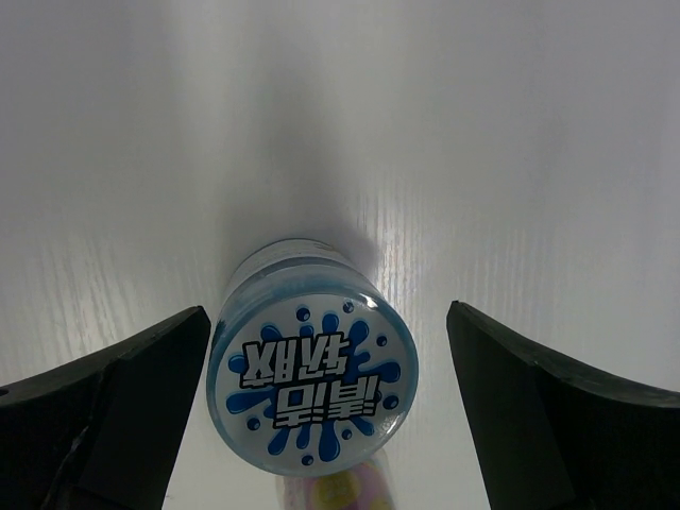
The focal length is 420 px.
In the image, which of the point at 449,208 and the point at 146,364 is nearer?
the point at 146,364

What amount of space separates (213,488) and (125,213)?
0.136m

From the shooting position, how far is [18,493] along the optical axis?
0.212 feet

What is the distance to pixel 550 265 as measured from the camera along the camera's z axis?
0.676 feet

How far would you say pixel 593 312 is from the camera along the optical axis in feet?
0.712

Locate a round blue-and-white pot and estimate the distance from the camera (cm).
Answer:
(310, 367), 12.2 cm

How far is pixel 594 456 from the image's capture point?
0.207 feet

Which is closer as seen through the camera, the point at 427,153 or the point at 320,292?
the point at 320,292

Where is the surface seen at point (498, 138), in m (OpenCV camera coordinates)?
(0.070, -0.053, 0.187)

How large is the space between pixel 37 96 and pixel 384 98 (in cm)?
13.1

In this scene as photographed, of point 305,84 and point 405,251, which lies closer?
point 305,84

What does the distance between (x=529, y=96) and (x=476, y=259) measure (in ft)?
0.251

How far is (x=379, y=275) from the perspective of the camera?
19.1 cm

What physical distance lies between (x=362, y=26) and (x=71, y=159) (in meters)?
0.125

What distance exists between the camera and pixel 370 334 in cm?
12.3

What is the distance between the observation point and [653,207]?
0.688ft

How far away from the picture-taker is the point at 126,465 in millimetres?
92

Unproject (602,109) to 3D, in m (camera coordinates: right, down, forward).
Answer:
(0.121, -0.069, 0.193)
